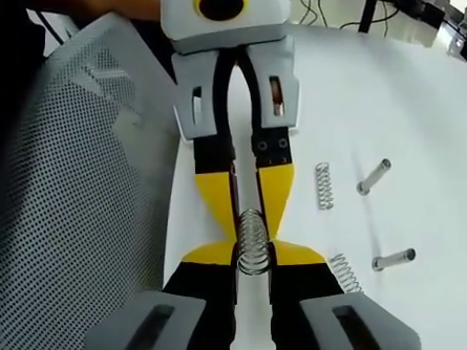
From this vantage point, how far off is the metal pin at column 364, row 186 (cm)? Say it as you would aloud. Twenty-two centimetres
please estimate depth for the spring at column 252, row 233
In cm, please. Say it as you would aloud. Twelve centimetres
